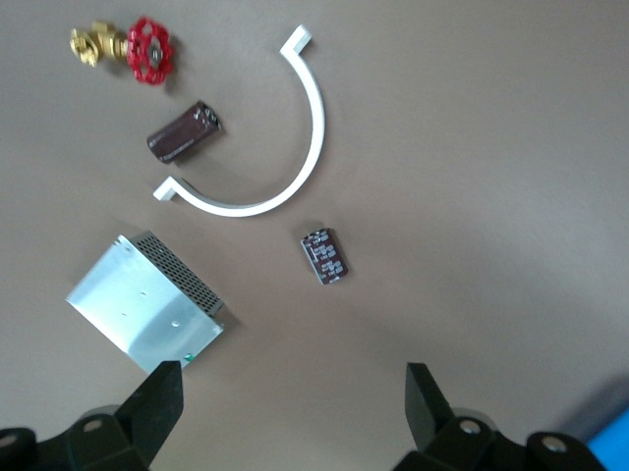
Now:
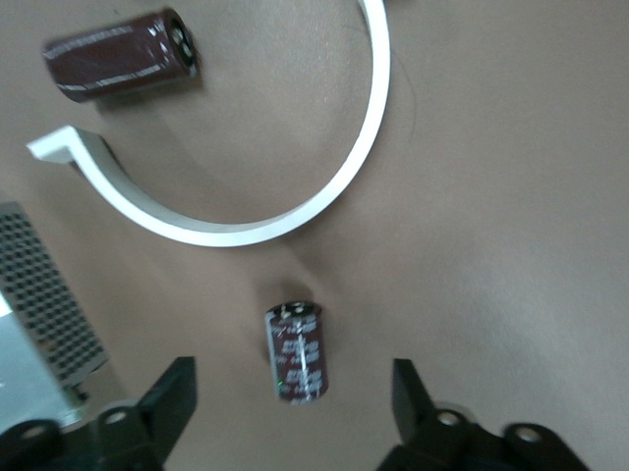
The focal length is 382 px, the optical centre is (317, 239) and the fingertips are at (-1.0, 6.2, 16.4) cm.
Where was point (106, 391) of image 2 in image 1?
[228, 320]
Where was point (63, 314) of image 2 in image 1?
[193, 282]
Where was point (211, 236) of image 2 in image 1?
[256, 208]
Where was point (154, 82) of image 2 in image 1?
[203, 140]
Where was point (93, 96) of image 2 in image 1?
[175, 158]
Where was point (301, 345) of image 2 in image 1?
[323, 248]
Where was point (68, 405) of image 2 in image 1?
[214, 323]
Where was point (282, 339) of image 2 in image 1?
[312, 248]
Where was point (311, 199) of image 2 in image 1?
[301, 170]
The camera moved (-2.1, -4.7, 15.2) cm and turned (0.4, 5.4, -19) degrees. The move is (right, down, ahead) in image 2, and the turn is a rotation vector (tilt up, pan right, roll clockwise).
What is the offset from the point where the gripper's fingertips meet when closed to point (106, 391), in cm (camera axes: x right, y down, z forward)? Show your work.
Match in image 1: (228, 320)
Lens distortion: small
With the camera's turn undone = (228, 320) rotated by (-0.4, -5.4, 19) degrees = (167, 285)
Parallax in y = 285 - 391 = -106 px
Pixels from centre = 285 - 239 = 46 px
Depth = (focal length × move down - pixels from centre × move ahead) / parallax = (382 × (-4.7) - 46 × 15.2) / (-106) = (-1795.4 - 699.2) / (-106) = -2494.6 / (-106) = 23.5 cm
Right of the camera ≈ -13.1 cm
Down from the camera ≈ 9.5 cm
Offset = (right, down, depth) - fingertips = (-13.1, 9.5, 23.5) - (-1.0, 6.2, 16.4) = (-12.1, 3.3, 7.1) cm
Between the fingers? no
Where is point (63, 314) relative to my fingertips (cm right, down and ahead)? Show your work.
Match in image 1: (193, 282)
Lens distortion: small
With the camera's turn undone = (193, 282) rotated by (-0.4, -5.4, 19) degrees = (144, 236)
Parallax in x = 144 - 63 = 81 px
Pixels from centre = 144 - 317 = -173 px
Depth = (focal length × move right - pixels from centre × move ahead) / parallax = (382 × (-2.1) - (-173) × 15.2) / 81 = (-802.2 - (-2629.6)) / 81 = 1827.4 / 81 = 22.6 cm
Right of the camera ≈ -15.2 cm
Down from the camera ≈ 4.5 cm
Offset = (right, down, depth) - fingertips = (-15.2, 4.5, 22.6) - (-1.0, 6.2, 16.4) = (-14.2, -1.7, 6.2) cm
Between the fingers? no
